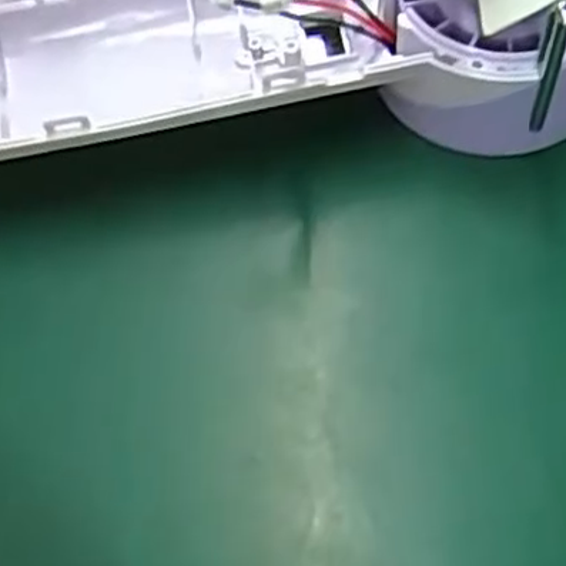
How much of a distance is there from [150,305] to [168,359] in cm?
2.7

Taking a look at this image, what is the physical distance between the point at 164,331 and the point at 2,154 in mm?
103

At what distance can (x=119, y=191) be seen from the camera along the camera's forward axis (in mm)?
238

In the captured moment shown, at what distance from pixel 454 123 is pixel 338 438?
0.155 m

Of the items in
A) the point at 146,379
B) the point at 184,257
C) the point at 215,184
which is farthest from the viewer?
the point at 146,379

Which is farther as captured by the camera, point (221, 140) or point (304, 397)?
point (304, 397)

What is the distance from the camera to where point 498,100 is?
211mm

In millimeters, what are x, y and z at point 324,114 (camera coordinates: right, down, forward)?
(10, -41, 222)

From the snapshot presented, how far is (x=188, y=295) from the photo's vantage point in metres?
0.283

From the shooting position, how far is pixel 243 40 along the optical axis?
8.90 inches

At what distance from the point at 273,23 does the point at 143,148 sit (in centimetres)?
4.4

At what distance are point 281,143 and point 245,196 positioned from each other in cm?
2.3

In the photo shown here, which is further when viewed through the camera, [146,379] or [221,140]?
[146,379]

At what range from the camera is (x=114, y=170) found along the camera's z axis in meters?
0.229

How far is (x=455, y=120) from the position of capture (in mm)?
219

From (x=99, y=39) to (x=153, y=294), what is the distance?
0.087 m

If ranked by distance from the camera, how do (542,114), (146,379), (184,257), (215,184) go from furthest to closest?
(146,379)
(184,257)
(215,184)
(542,114)

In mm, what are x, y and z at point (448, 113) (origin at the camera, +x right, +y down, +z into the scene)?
(39, -40, 216)

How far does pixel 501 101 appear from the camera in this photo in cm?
21.2

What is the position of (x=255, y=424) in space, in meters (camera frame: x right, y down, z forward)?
(-0.010, 0.051, 0.331)

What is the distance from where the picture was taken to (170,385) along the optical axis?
12.46 inches

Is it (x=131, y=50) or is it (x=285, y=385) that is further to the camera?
(x=285, y=385)

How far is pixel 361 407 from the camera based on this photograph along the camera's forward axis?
33.1 cm
